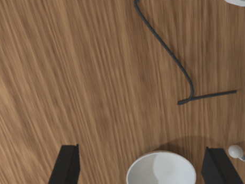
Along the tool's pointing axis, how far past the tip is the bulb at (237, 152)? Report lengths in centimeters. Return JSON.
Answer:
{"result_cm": 27.6}
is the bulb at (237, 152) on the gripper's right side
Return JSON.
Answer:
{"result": true}
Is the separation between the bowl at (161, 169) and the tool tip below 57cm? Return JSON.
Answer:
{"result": true}
